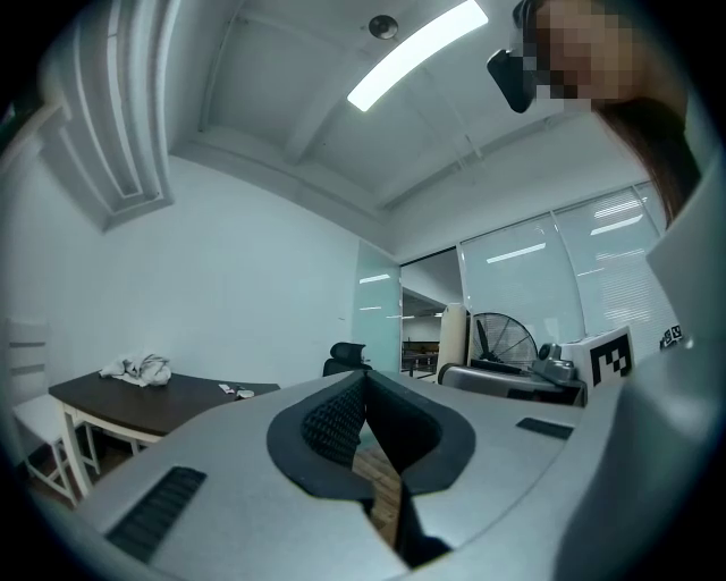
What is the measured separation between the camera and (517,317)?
1.497m

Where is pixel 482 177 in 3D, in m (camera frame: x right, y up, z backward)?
(1.816, 1.735, -2.072)

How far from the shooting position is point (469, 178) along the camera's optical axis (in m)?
2.234

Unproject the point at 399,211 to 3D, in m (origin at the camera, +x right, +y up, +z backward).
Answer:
(0.681, 1.536, -3.179)

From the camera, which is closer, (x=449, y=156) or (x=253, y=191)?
(x=253, y=191)

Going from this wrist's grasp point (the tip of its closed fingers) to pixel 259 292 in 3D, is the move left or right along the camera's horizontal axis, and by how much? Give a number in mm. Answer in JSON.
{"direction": "left", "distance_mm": 995}

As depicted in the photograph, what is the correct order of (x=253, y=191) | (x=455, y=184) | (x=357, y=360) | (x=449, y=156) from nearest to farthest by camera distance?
(x=357, y=360) → (x=253, y=191) → (x=449, y=156) → (x=455, y=184)

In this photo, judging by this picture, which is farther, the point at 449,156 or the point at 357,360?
the point at 449,156

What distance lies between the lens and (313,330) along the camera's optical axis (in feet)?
5.703

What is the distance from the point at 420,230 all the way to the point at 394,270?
818 mm

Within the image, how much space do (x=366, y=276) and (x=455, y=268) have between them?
192.8 cm

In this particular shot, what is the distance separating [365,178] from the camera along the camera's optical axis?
2694mm

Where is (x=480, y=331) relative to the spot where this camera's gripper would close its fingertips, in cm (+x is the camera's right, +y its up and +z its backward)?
(105.9, -34.3, -128.6)

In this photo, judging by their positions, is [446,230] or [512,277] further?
[446,230]

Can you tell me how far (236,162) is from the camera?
1574 millimetres

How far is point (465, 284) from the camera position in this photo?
2006mm

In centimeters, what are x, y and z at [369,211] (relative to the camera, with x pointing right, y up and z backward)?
(7.1, 141.9, -296.6)

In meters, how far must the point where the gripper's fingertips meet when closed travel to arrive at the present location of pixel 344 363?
1.526

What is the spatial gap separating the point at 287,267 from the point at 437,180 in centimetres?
286.1

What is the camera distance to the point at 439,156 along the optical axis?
2.043m

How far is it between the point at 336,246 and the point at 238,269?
1.193 meters

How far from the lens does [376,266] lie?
2548 millimetres

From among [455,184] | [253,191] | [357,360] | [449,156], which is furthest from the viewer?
[455,184]

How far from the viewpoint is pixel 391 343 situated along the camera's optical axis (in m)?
2.465

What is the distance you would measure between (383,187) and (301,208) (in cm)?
169.6

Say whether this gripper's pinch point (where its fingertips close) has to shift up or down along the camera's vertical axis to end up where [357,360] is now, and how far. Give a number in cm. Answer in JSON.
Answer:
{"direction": "down", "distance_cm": 54.5}

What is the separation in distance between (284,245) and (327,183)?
1.446 m
